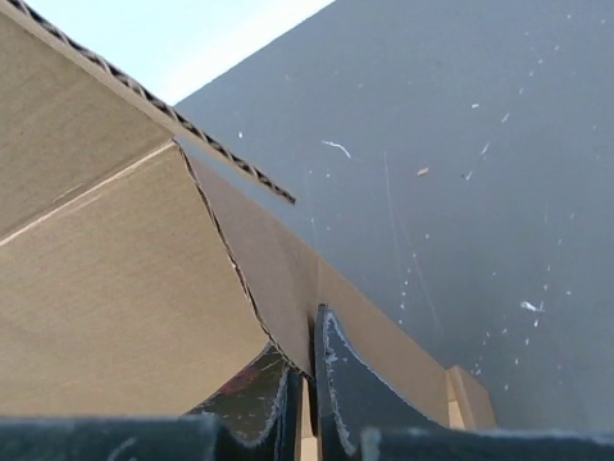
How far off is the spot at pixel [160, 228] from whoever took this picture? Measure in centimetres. About 15.0 cm.
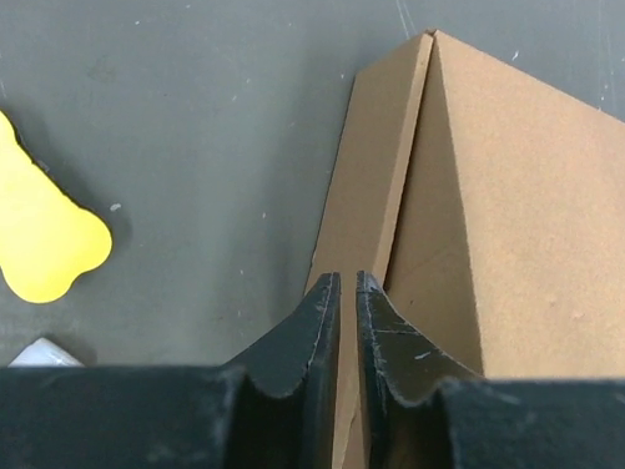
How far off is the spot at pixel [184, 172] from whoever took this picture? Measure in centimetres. About 21.5 cm.
